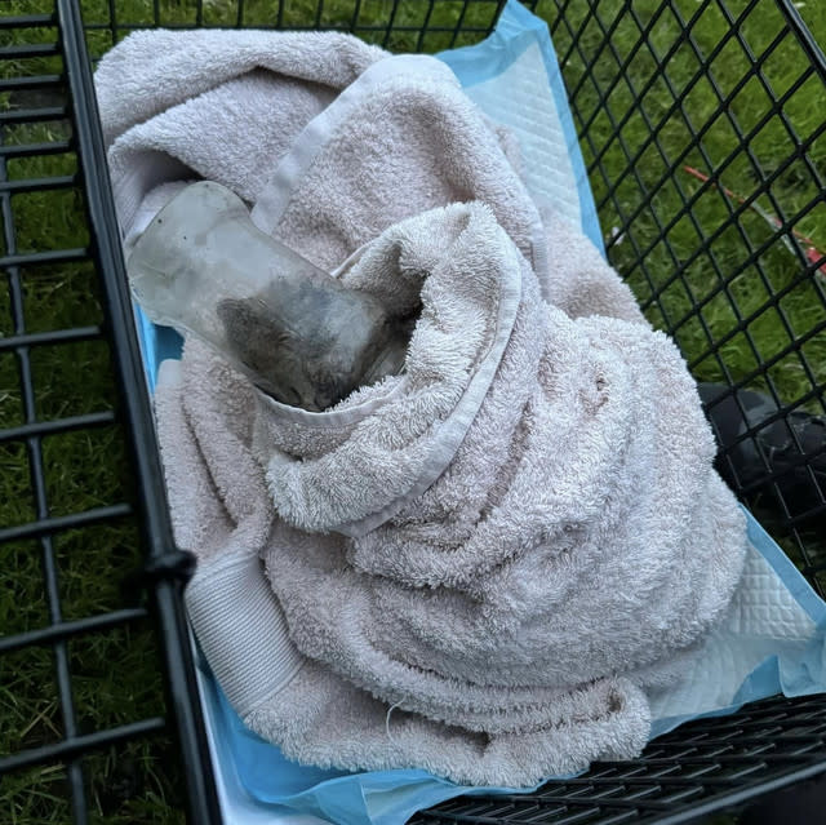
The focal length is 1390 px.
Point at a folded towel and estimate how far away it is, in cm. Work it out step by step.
Position in the image: (443, 466)
Edges: (257, 38), (567, 771)
Apparent size = sqrt((567 - 257)^2 + (771 - 38)^2) = 796 px
Real size ≈ 48.0 cm
Depth = focal length * real size / apparent size = 1390 * 48.0 / 796 = 83.8 cm
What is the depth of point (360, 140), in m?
0.924
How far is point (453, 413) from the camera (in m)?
0.766
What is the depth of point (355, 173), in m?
0.932
